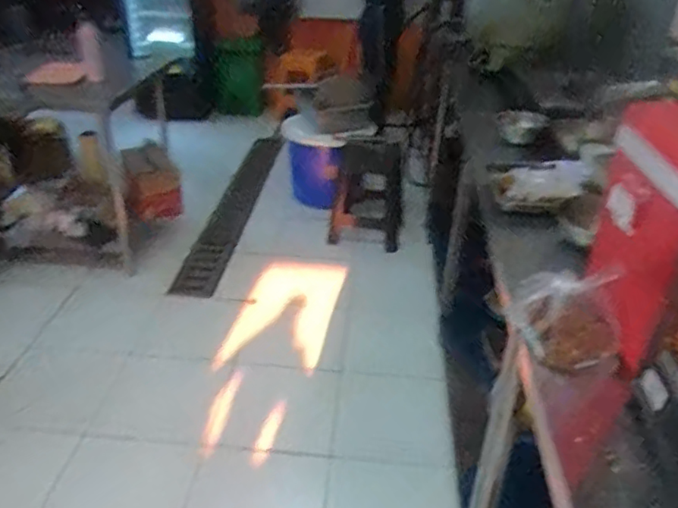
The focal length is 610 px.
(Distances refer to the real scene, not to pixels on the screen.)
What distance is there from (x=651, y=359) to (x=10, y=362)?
7.290 feet

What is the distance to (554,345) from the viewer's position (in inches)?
42.20

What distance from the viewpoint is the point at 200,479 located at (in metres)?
1.95

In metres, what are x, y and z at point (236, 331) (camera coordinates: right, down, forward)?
(-0.412, 0.314, 2.458)

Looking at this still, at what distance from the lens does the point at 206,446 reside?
2044 millimetres

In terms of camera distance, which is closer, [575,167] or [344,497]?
[575,167]

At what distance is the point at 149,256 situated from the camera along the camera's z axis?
9.037 feet

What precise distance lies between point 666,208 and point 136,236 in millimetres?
2135

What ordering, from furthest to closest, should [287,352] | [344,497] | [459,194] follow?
1. [287,352]
2. [459,194]
3. [344,497]

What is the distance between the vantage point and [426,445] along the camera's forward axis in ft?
6.62

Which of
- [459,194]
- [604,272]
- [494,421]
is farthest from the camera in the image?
[459,194]

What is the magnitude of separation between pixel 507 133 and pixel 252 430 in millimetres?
1302

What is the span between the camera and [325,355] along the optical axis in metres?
2.29

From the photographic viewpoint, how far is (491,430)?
1277mm

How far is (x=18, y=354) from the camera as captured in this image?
246.8 centimetres

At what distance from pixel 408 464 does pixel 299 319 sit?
2.444 ft

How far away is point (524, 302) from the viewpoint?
1087 millimetres

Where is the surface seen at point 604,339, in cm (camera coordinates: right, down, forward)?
(45.2, 14.6, 103.8)

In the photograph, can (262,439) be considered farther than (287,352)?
No

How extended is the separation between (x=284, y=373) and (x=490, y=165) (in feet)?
3.51

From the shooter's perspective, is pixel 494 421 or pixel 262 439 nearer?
pixel 494 421

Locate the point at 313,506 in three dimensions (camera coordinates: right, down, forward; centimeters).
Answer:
(-8.1, 80.1, 192.7)

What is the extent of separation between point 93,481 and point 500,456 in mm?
1278
